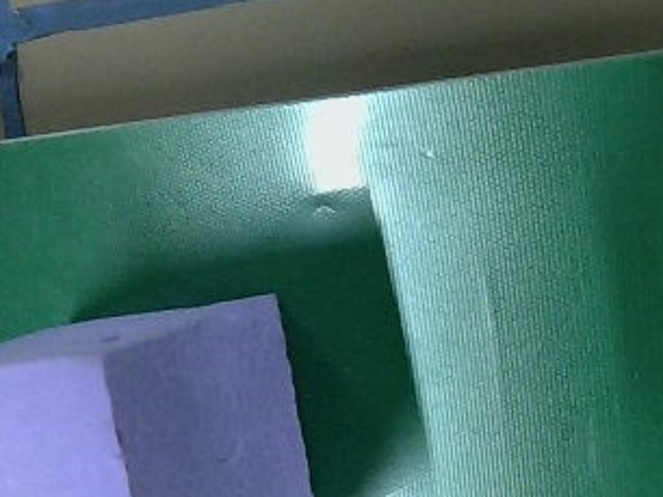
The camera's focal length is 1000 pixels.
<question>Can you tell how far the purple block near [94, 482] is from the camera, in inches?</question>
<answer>around 7.2 in</answer>
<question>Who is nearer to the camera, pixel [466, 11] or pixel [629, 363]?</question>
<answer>pixel [629, 363]</answer>
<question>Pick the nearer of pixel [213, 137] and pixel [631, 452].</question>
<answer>pixel [631, 452]</answer>
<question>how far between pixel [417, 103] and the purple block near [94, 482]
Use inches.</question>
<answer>around 3.8 in</answer>
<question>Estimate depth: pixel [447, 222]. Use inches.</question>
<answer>around 8.2 in</answer>
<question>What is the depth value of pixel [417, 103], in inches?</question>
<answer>around 8.2 in</answer>
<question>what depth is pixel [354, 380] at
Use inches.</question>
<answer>around 8.8 in</answer>
